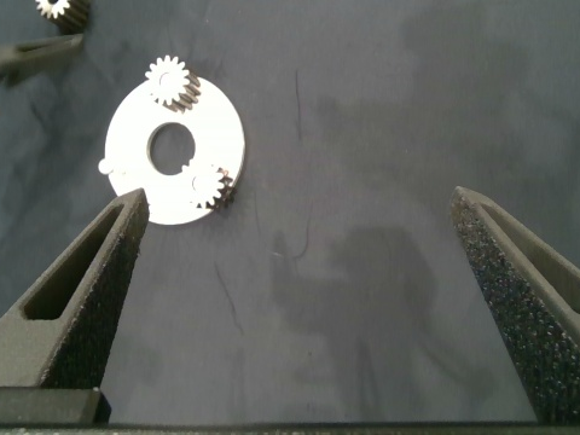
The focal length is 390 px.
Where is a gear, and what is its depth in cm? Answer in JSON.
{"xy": [175, 83], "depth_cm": 32.9}
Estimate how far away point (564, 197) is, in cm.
28.7
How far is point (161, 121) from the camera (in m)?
0.363
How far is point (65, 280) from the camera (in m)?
0.090
